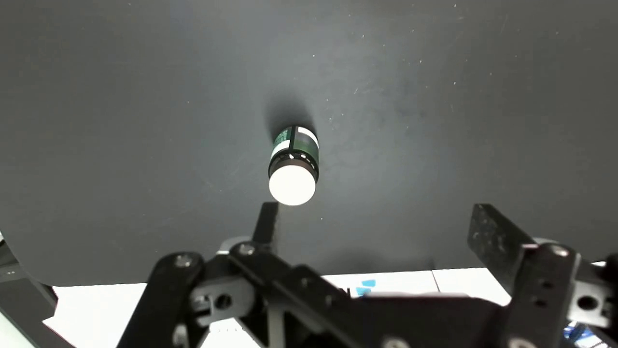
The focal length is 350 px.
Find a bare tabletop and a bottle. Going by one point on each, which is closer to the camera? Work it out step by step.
Bare tabletop: at (144, 121), depth ≈ 49.9 cm
Bottle: at (305, 145), depth ≈ 44.9 cm
Comparison: 44.9 < 49.9
Answer: bottle
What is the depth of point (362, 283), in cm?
66.0
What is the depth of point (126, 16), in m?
0.430
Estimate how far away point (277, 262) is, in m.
0.107
